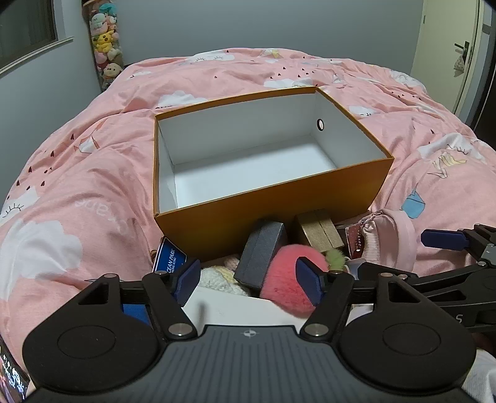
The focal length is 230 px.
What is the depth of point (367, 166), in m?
0.25
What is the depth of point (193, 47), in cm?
170.0
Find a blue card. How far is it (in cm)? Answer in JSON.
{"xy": [168, 257], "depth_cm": 22.7}
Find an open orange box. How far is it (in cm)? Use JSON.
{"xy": [279, 204], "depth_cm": 25.3}
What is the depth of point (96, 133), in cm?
43.4
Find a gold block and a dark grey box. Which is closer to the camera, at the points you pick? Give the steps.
Gold block: at (319, 232), depth ≈ 26.4 cm
Dark grey box: at (260, 254), depth ≈ 23.7 cm
Depths: 23.7 < 26.4
Closer: dark grey box
